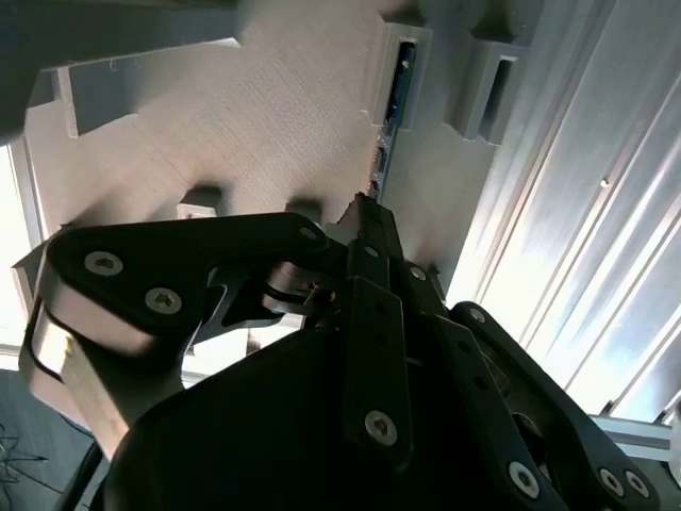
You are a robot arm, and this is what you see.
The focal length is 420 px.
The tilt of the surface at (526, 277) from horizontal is 0°.
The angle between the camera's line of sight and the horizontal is 60°.
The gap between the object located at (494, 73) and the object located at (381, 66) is 1.9 cm.
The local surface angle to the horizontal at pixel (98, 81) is 89°.
